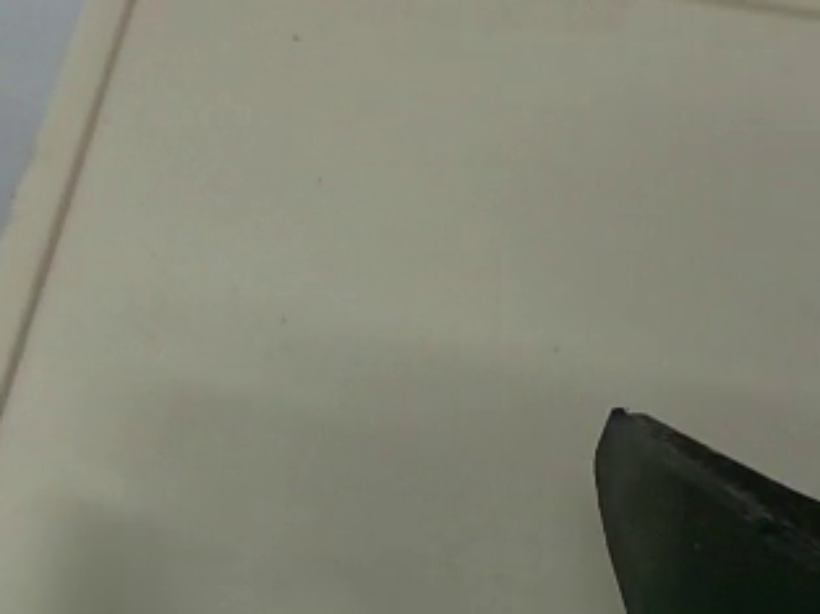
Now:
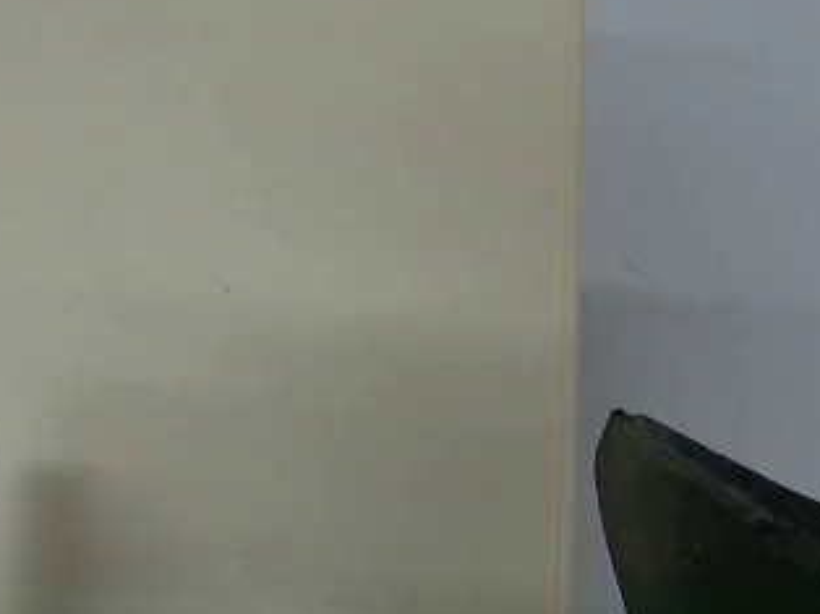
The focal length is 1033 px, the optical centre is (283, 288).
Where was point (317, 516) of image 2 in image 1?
[460, 604]
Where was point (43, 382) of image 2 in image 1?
[219, 441]
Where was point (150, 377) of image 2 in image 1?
[318, 450]
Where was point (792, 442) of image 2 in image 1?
out of view
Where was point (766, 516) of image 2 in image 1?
on the gripper
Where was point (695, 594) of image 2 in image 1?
on the gripper
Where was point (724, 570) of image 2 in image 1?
on the gripper
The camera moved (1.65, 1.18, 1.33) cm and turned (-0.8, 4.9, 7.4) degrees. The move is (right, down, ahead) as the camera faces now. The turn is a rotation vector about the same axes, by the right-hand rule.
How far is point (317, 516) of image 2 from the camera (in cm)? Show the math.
Match in image 1: (460, 604)
Lens distortion: small
Without the rotation = (460, 604) rotated by (0.8, -4.9, -7.4) degrees = (407, 565)
Parallax in x = 407 - 317 = 90 px
Pixels from centre = 407 - 283 = 124 px
Depth = (focal length × move right - pixels from centre × move ahead) / parallax = (1033 × 1.65 - 124 × 1.33) / 90 = (1704.45 - 164.92) / 90 = 1539.53 / 90 = 17.1 cm
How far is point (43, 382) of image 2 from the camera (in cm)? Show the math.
Match in image 1: (219, 441)
Lens distortion: small
Without the rotation = (219, 441) rotated by (0.8, -4.9, -7.4) degrees = (150, 440)
Parallax in x = 150 - 43 = 107 px
Pixels from centre = 150 - 283 = -133 px
Depth = (focal length × move right - pixels from centre × move ahead) / parallax = (1033 × 1.65 - (-133) × 1.33) / 107 = (1704.45 - (-176.89)) / 107 = 1881.34 / 107 = 17.6 cm
